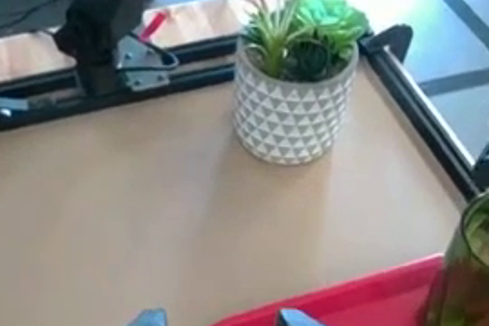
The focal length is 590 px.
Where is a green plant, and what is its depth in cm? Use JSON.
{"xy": [303, 33], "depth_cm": 60.8}
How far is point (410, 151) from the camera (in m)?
0.73
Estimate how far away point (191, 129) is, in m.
0.76
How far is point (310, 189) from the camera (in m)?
0.69
